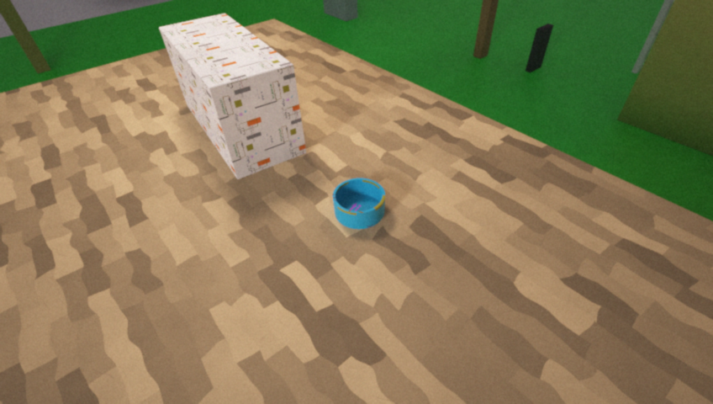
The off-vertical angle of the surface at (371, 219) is 1°.
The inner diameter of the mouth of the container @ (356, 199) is 4.9 cm.
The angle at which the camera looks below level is 43°.
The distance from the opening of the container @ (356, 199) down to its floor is 2.1 cm.
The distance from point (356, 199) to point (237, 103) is 16.2 cm.
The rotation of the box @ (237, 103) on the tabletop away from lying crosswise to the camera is 57°.
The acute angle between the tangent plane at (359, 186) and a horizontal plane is 89°.
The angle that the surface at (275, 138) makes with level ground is 90°.
